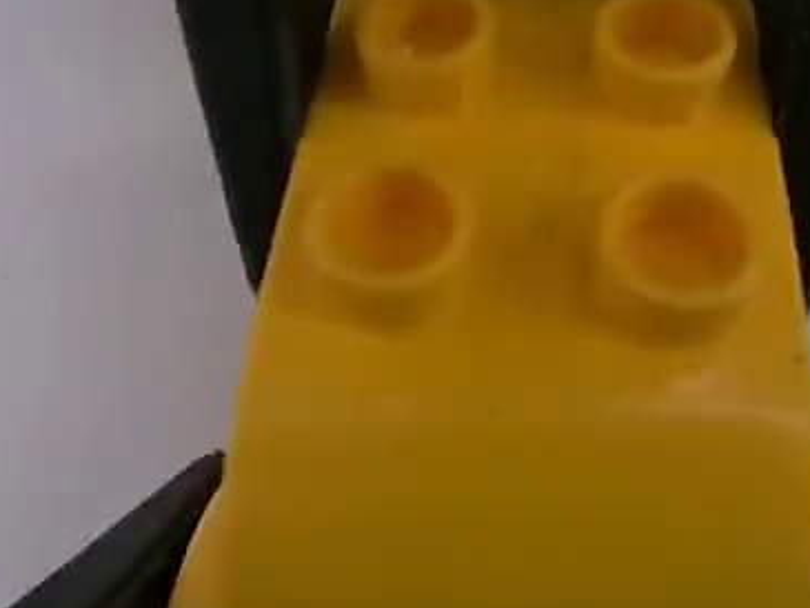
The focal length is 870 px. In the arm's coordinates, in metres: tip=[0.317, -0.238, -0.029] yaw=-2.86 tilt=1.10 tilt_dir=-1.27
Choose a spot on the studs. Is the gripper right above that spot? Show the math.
Studs: at (671, 247)
Going straight down, the gripper lands at: (511, 495)
Offset right in the picture ≈ 0.012 m
Offset up in the picture ≈ 0.001 m
Picture right, in the arm's axes = (cos(yaw), sin(yaw)) = (cos(-2.86), sin(-2.86)) = (-0.961, -0.278)
Picture up, in the arm's axes = (-sin(yaw), cos(yaw)) = (0.278, -0.961)
Move = offset right · picture right + offset up · picture up = 0.012 · (-0.961, -0.278) + 0.001 · (0.278, -0.961) = (-0.011, -0.004) m
New position = tip + move = (0.317, -0.238) + (-0.011, -0.004) = (0.306, -0.242) m
Length of the move = √((-0.011)² + (-0.004)²) = 0.012 m
Lined up (within 0.02 m)? 0.012 < 0.02, so yes
